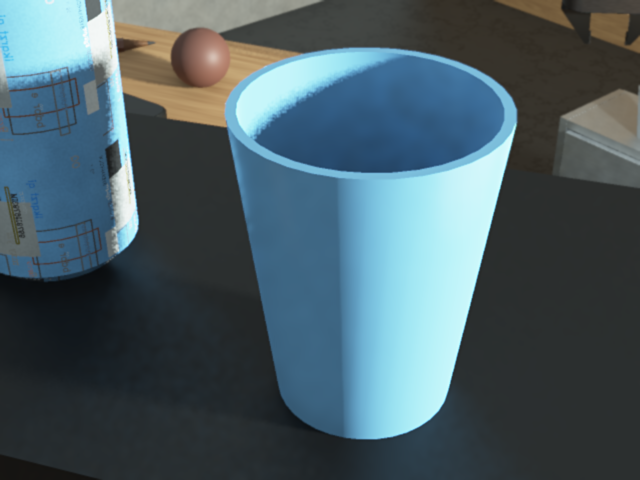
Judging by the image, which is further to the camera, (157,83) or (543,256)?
(157,83)

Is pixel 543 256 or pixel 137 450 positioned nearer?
pixel 137 450

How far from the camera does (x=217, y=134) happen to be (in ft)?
1.48

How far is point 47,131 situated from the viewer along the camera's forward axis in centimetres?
32.1

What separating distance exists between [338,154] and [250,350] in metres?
0.07

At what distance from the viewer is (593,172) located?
196.3cm

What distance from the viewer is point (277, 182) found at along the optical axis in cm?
24.3

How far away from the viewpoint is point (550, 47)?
3.90 m

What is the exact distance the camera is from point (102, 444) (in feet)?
0.96

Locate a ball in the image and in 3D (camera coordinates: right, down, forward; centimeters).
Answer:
(200, 57), at (-7.8, -11.9, 65.8)

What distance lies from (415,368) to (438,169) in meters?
0.07

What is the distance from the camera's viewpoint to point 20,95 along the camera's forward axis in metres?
0.31

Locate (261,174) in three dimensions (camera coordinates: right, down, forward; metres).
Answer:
(-0.014, -0.016, 0.246)

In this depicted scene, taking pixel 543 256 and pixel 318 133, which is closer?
pixel 318 133

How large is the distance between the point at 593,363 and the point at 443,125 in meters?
0.09

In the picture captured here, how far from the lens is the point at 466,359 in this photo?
323 mm

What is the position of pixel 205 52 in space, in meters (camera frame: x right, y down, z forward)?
(-0.074, -0.122, 0.658)

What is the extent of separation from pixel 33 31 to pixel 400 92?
11.1cm
